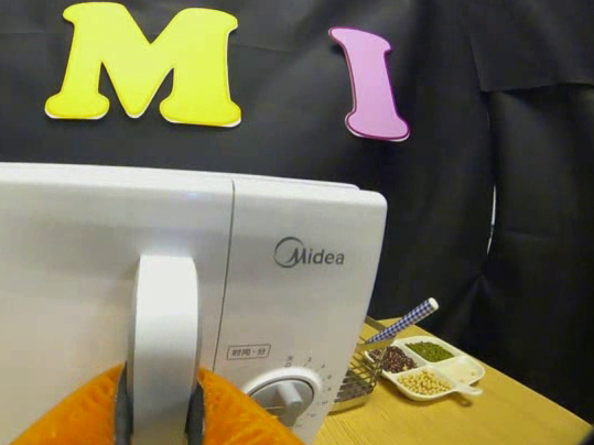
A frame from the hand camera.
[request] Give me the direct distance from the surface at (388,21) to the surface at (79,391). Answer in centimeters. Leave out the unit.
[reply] 92.4
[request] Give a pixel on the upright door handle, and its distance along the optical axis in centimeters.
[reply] (165,339), 9.9 cm
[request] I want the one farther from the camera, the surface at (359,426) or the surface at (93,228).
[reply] surface at (359,426)
